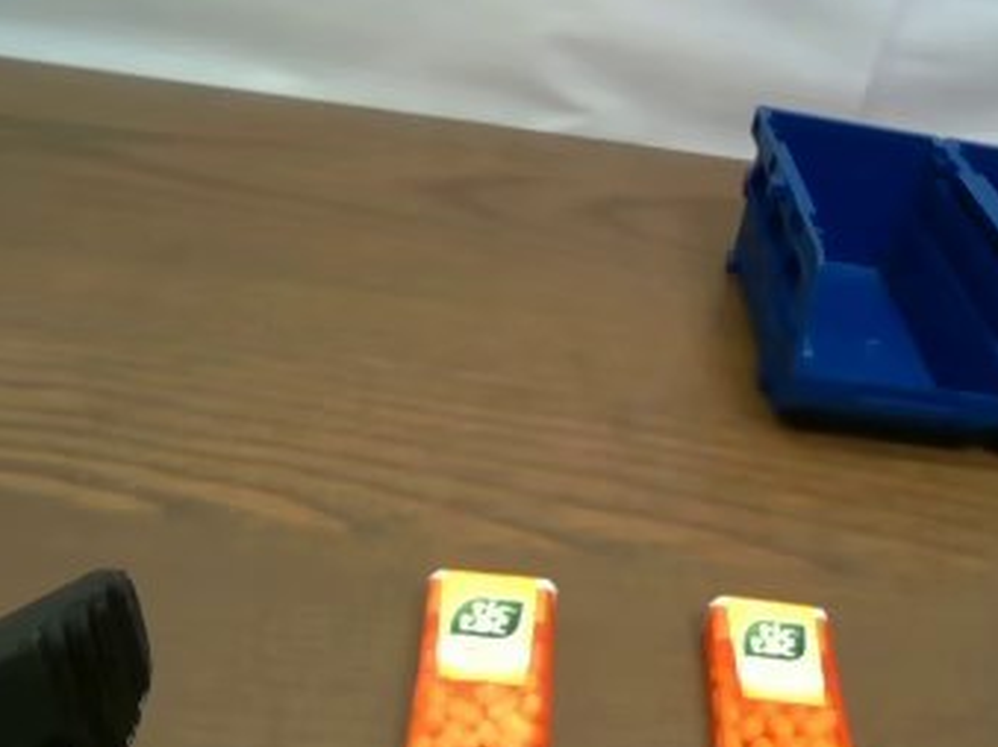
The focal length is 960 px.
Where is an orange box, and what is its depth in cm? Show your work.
Position in the image: (484, 663)
Edges: (417, 682), (549, 691)
Size in pixels = sqrt((549 - 417)^2 + (691 - 682)^2) = 132 px
Physical size ≈ 3.7 cm
Distance from the camera = focal length * physical size / size in pixels = 960 * 3.7 / 132 = 26.9 cm
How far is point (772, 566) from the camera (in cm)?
33.3
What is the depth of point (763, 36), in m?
0.579
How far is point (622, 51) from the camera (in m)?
0.585
